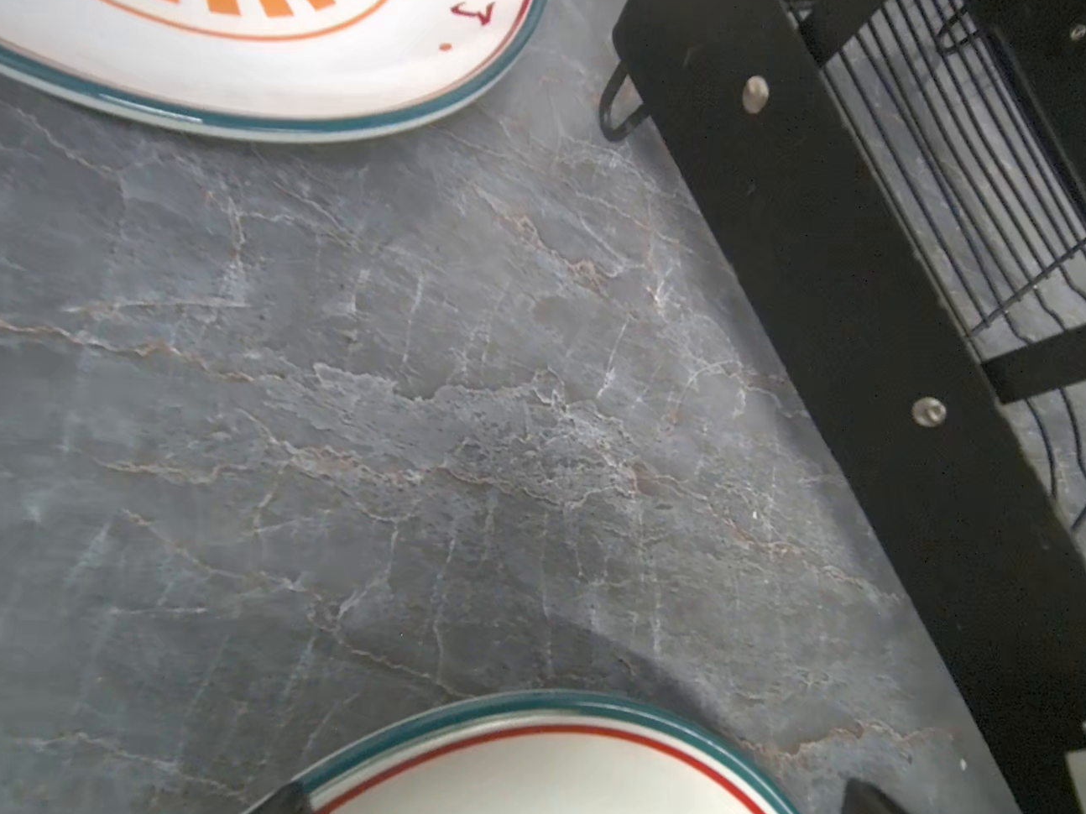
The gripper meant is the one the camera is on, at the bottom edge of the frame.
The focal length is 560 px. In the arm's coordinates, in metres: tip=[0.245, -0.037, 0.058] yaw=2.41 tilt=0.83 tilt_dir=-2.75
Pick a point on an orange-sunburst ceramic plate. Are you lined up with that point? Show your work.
Orange-sunburst ceramic plate: pixel (247, 56)
Going straight down, the gripper lands at: (506, 771)
Gap right in the image ~ -0.072 m
Gap up in the image ~ 0.166 m
Image right, in the arm's axes = (cos(yaw), sin(yaw)) = (cos(2.41), sin(2.41)) = (-0.744, 0.668)
Image up, in the arm's axes = (-sin(yaw), cos(yaw)) = (-0.668, -0.744)
Move = gap right * image right + gap up * image up = -0.072 * (-0.744, 0.668) + 0.166 * (-0.668, -0.744) = (-0.057, -0.172) m
Target = tip + move = (0.245, -0.037) + (-0.057, -0.172) = (0.188, -0.209) m
Length of the move = sqrt((-0.057)**2 + (-0.172)**2) = 0.181 m
Lined up (within 0.02 m)? 0.181 >= 0.02, so no
